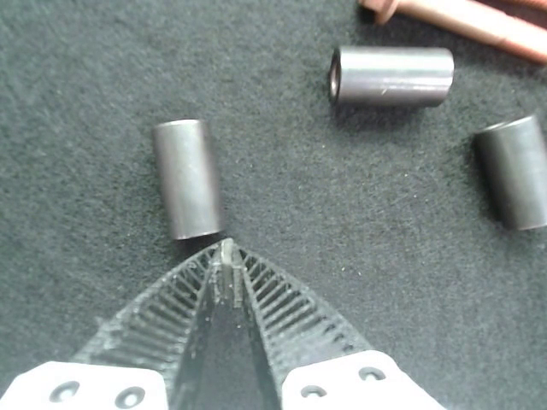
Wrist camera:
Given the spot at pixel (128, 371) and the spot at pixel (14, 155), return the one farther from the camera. the spot at pixel (14, 155)
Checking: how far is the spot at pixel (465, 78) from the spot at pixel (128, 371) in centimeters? 13.2cm
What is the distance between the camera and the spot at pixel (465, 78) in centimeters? 13.2cm
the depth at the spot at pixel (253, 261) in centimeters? 11.8cm
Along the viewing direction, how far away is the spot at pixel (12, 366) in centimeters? 12.7cm
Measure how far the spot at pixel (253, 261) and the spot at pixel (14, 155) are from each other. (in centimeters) 8.5cm
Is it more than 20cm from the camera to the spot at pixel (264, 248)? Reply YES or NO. NO
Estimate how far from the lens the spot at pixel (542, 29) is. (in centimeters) 13.1cm
